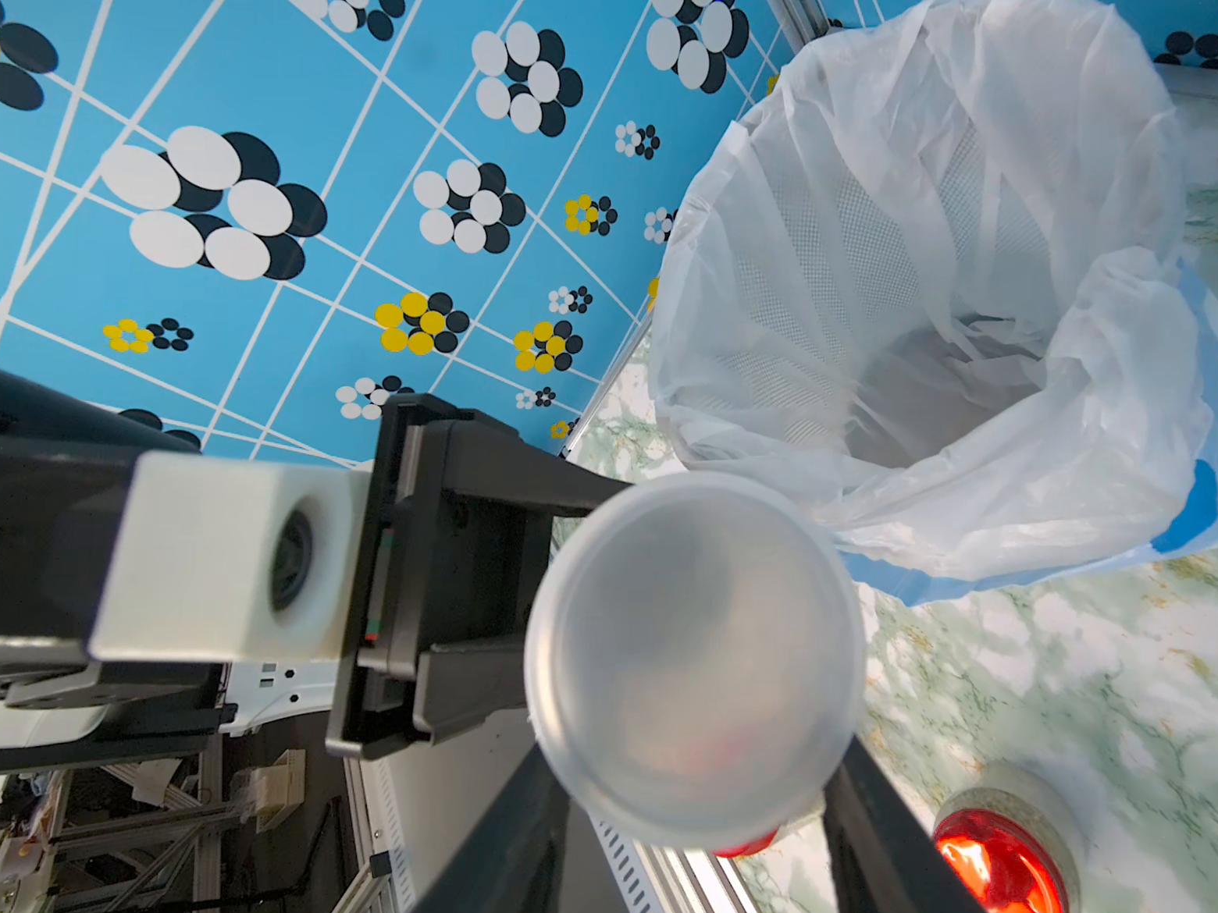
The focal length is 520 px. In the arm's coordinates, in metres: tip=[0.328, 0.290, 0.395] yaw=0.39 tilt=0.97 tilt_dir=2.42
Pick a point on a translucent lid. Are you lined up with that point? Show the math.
Translucent lid: at (759, 704)
Spot straight below the gripper: (685, 756)
Error right in the picture ≈ 0.018 m
Error up in the picture ≈ 0.009 m
Picture right, in the arm's axes = (cos(yaw), sin(yaw)) = (cos(0.39), sin(0.39)) = (0.925, 0.380)
Picture up, in the arm's axes = (-sin(yaw), cos(yaw)) = (-0.380, 0.925)
Move = error right · picture right + error up · picture up = 0.018 · (0.925, 0.380) + 0.009 · (-0.380, 0.925) = (0.013, 0.015) m
Target = tip + move = (0.328, 0.290) + (0.013, 0.015) = (0.341, 0.305) m
Length of the move = √(0.013² + 0.015²) = 0.01985 m
Lined up (within 0.02 m)? 0.01985 < 0.02, so yes
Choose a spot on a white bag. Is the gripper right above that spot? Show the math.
White bag: at (926, 329)
Spot straight below the gripper: (685, 756)
Error right in the picture ≈ 0.022 m
Error up in the picture ≈ 0.273 m
Picture right, in the arm's axes = (cos(yaw), sin(yaw)) = (cos(0.39), sin(0.39)) = (0.925, 0.380)
Picture up, in the arm's axes = (-sin(yaw), cos(yaw)) = (-0.380, 0.925)
Move = error right · picture right + error up · picture up = 0.022 · (0.925, 0.380) + 0.273 · (-0.380, 0.925) = (-0.083, 0.261) m
Target = tip + move = (0.328, 0.290) + (-0.083, 0.261) = (0.245, 0.551) m
Length of the move = √((-0.083)² + 0.261²) = 0.274 m
Lined up (within 0.02 m)? 0.274 ≥ 0.02, so no
